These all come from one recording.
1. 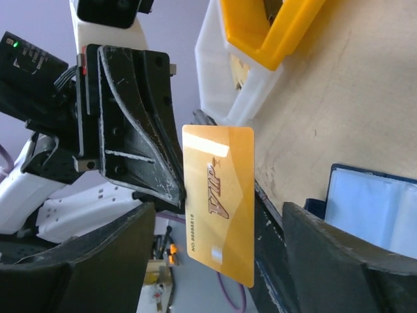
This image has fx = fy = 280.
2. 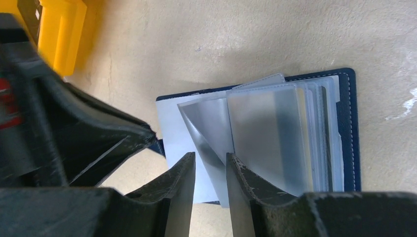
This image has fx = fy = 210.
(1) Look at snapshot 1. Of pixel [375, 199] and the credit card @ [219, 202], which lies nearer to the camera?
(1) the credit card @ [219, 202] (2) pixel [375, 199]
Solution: (1) the credit card @ [219, 202]
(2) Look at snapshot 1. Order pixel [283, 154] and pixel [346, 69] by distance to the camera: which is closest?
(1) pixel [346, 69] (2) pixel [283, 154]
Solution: (1) pixel [346, 69]
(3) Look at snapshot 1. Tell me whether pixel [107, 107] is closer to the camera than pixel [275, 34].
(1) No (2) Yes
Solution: (2) Yes
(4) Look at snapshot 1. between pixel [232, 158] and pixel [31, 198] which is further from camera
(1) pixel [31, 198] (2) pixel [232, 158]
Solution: (1) pixel [31, 198]
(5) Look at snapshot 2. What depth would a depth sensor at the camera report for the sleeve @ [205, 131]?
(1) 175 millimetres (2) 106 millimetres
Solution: (1) 175 millimetres
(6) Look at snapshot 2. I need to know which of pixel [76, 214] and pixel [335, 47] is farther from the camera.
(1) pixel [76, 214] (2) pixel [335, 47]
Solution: (2) pixel [335, 47]
